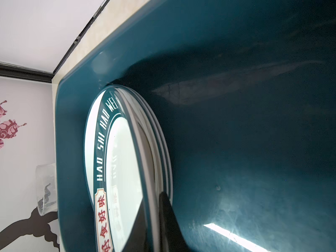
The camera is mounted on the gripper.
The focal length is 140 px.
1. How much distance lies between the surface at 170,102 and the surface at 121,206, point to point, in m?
0.137m
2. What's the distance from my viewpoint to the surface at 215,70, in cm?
12.6cm
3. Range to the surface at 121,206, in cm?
17.9cm
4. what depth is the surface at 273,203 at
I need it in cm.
10.9cm
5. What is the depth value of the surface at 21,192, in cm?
46.8cm
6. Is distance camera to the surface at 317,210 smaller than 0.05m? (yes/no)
no
